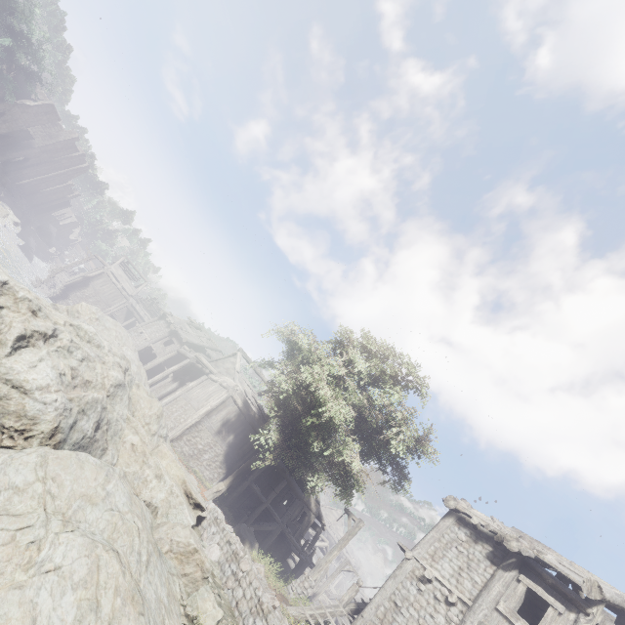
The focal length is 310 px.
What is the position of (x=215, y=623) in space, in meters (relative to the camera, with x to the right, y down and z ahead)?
(-1.83, 5.86, 5.89)

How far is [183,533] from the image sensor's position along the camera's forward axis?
6648mm

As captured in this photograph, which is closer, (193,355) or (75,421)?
(75,421)

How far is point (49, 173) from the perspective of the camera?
5731 centimetres

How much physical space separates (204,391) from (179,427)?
393 cm

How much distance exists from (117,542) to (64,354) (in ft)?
14.0

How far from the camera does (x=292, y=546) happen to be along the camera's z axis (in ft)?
77.2

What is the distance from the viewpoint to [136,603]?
4242mm

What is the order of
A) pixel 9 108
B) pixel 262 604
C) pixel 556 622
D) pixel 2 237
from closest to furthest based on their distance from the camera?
1. pixel 262 604
2. pixel 556 622
3. pixel 2 237
4. pixel 9 108

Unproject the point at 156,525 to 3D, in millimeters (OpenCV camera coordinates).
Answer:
(-3370, 4617, 6762)

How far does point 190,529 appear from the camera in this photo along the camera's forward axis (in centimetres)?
690

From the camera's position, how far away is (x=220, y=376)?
25203mm

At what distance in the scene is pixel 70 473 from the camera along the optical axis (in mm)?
5516

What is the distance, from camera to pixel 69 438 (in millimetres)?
6559

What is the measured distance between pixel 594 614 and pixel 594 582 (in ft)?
3.04

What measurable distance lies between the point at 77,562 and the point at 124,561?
2.72 ft

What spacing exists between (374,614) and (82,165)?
77.5 metres

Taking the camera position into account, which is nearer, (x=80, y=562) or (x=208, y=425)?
(x=80, y=562)

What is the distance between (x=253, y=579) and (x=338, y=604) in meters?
8.76

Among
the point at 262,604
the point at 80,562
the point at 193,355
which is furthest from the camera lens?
the point at 193,355

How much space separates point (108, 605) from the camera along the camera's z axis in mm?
3902

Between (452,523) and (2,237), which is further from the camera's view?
(2,237)

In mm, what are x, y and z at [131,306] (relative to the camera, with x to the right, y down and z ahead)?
(-26358, -924, 45469)
